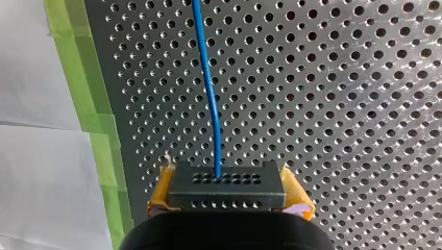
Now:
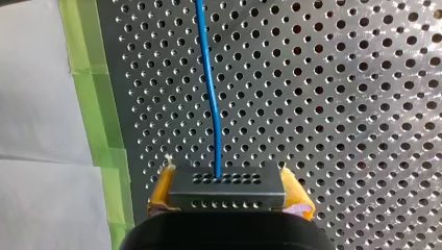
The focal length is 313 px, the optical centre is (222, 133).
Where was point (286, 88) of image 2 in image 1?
[277, 55]
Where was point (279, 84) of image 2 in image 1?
[271, 52]
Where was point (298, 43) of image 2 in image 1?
[291, 8]
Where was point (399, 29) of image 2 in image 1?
out of view
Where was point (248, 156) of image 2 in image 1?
[238, 123]
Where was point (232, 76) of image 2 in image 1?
[223, 42]
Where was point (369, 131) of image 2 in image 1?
[357, 100]
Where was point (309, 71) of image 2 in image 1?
[301, 38]
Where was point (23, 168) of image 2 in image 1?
[9, 132]
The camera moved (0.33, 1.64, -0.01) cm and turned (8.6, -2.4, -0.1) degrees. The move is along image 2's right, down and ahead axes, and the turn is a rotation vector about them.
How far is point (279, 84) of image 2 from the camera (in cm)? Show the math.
Same point in image 1: (271, 52)
Lens distortion: small
Corrected for the turn = (271, 52) rotated by (-8.6, 2.4, 0.1) degrees = (283, 100)
Parallax in y = 100 - 84 = 16 px
Pixels from centre = 100 - 133 = -33 px
Depth = (focal length * move down - pixels from centre * move ahead) / parallax = (313 * 1.64 - (-33) * (-0.01)) / 16 = (513.32 - 0.33) / 16 = 512.99 / 16 = 32.1 cm
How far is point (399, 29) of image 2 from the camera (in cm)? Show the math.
Same point in image 1: out of view, so can't triangulate
Estimated depth: about 28.5 cm
